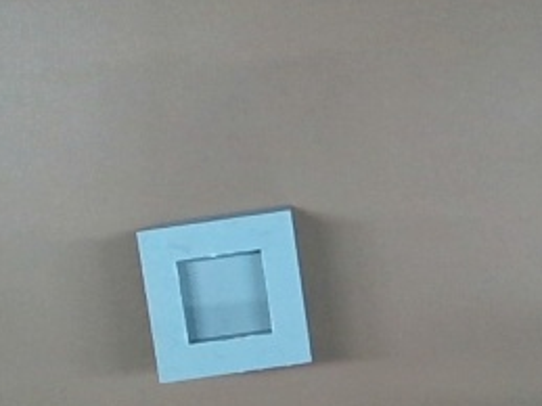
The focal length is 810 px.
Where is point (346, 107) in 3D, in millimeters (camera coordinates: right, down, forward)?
(51, -64, 543)

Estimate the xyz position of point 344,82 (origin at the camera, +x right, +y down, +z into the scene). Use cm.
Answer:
(5.0, -8.1, 54.3)

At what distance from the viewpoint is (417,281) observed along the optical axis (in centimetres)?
54.7

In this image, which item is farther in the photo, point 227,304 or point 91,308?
point 91,308

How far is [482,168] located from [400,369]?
0.15 m

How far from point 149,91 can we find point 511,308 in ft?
0.94

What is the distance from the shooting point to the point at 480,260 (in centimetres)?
54.5

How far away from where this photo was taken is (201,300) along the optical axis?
0.48 metres

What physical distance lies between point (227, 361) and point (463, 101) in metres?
0.23

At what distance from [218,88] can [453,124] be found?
160 millimetres

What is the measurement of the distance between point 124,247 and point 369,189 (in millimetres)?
170

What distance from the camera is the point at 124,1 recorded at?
1.783 feet

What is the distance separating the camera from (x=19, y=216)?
550mm

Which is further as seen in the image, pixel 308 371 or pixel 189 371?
pixel 308 371

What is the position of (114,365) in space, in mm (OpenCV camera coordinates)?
(-106, 111, 553)

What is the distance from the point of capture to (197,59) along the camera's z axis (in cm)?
54.4

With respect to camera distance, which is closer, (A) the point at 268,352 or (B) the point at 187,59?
(A) the point at 268,352

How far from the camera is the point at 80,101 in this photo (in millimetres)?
547

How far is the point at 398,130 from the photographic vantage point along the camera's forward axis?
54.3 centimetres

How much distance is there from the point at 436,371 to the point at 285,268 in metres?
0.15

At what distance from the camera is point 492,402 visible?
0.55 metres
